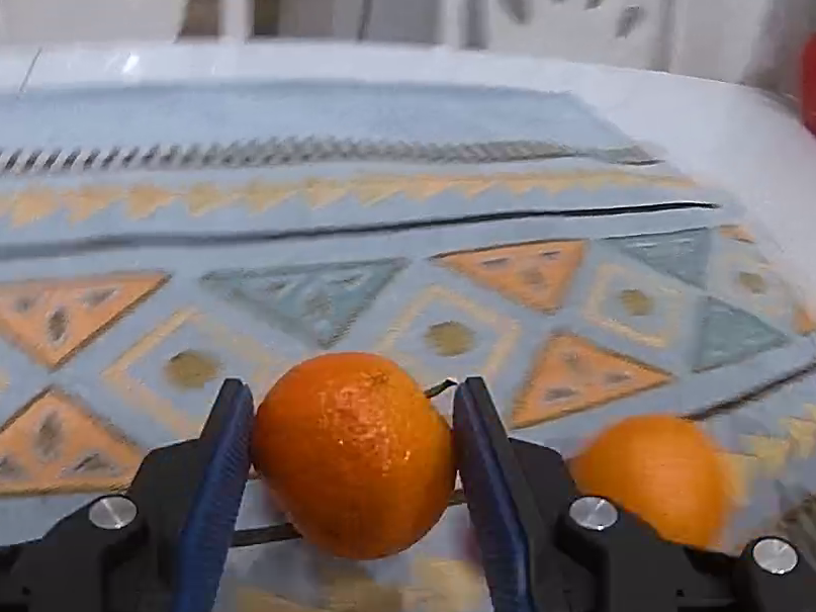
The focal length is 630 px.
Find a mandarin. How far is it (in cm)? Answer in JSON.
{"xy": [354, 452], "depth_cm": 10.8}
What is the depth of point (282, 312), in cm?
24.2
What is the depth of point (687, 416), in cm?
23.0
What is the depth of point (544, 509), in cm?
8.1
